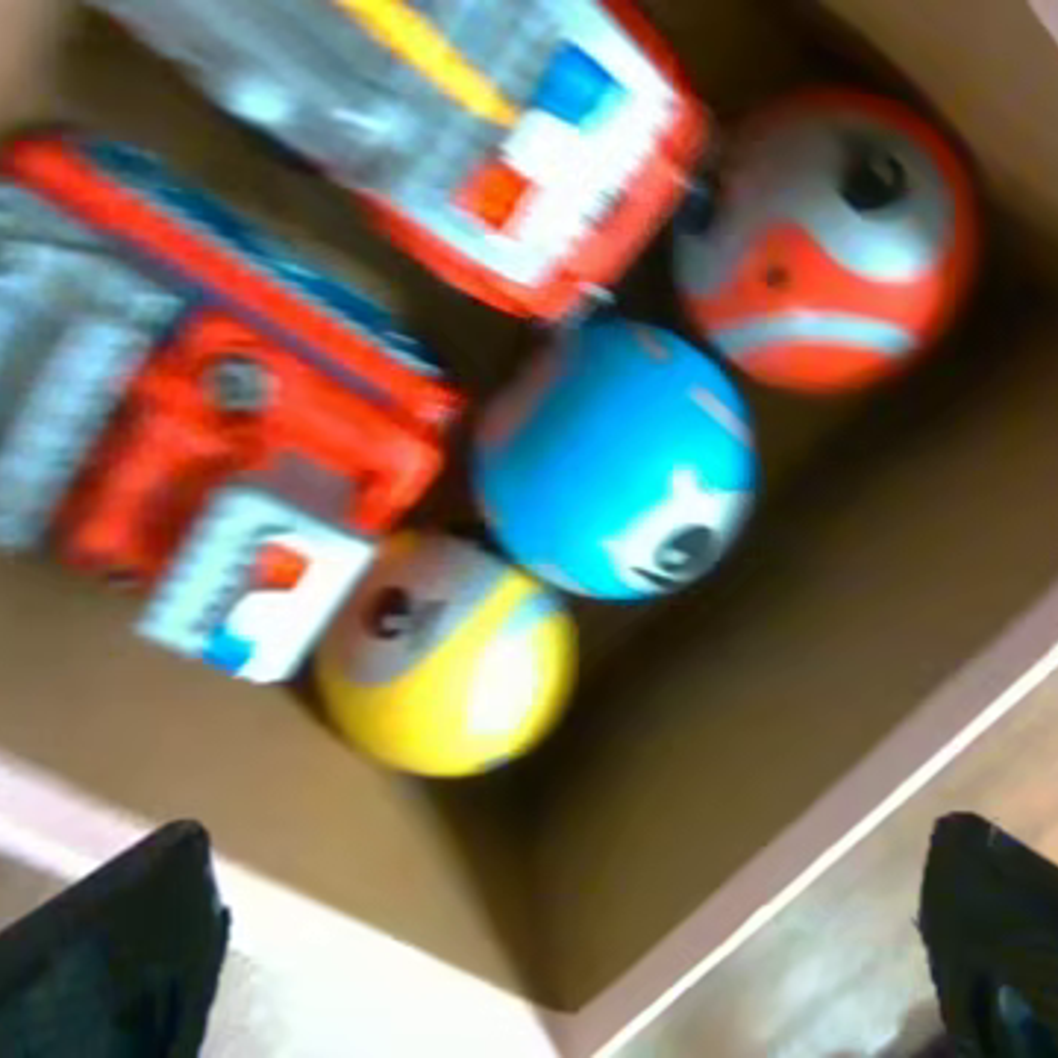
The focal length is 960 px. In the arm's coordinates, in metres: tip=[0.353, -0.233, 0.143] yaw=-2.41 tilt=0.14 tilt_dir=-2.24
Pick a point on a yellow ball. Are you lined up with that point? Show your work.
Yellow ball: at (445, 656)
Going straight down, the gripper lands at: (505, 478)
Error right in the image ~ -0.014 m
Error up in the image ~ -0.036 m
Image right, in the arm's axes = (cos(yaw), sin(yaw)) = (cos(-2.41), sin(-2.41)) = (-0.744, -0.668)
Image up, in the arm's axes = (-sin(yaw), cos(yaw)) = (0.668, -0.744)
Move = error right * image right + error up * image up = -0.014 * (-0.744, -0.668) + (-0.036) * (0.668, -0.744) = (-0.014, 0.036) m
Goal = tip + move = (0.353, -0.233) + (-0.014, 0.036) = (0.339, -0.197) m
Distance to move = sqrt((-0.014)**2 + 0.036**2) = 0.039 m
Lined up (within 0.02 m)? 0.039 >= 0.02, so no
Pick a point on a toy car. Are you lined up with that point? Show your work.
Toy car: at (498, 116)
Going straight down, the gripper lands at: (505, 478)
Error right in the image ~ -0.001 m
Error up in the image ~ 0.067 m
Image right, in the arm's axes = (cos(yaw), sin(yaw)) = (cos(-2.41), sin(-2.41)) = (-0.744, -0.668)
Image up, in the arm's axes = (-sin(yaw), cos(yaw)) = (0.668, -0.744)
Move = error right * image right + error up * image up = -0.001 * (-0.744, -0.668) + 0.067 * (0.668, -0.744) = (0.046, -0.049) m
Goal = tip + move = (0.353, -0.233) + (0.046, -0.049) = (0.399, -0.282) m
Distance to move = sqrt(0.046**2 + (-0.049)**2) = 0.067 m
Lined up (within 0.02 m)? 0.067 >= 0.02, so no
